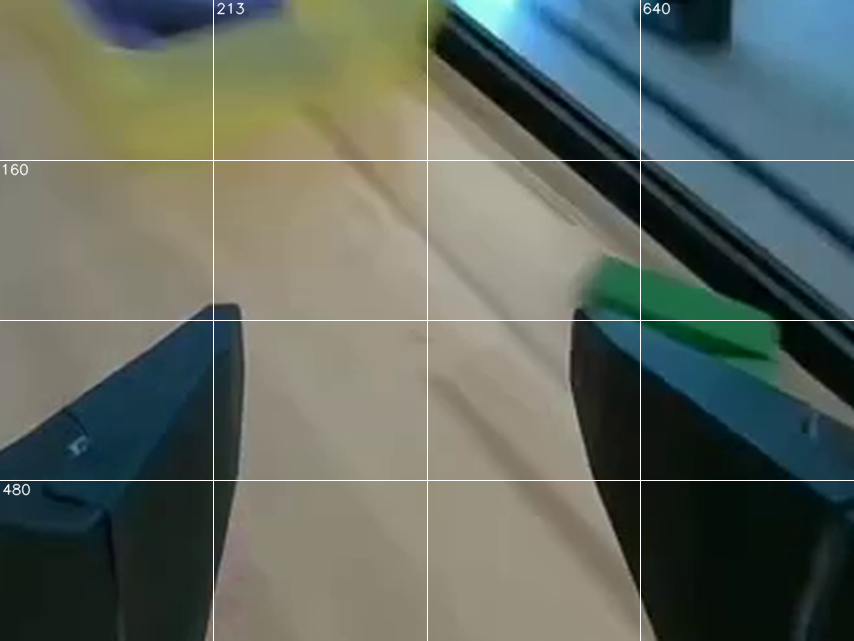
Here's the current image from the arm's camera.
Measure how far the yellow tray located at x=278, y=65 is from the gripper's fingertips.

11.1 inches.

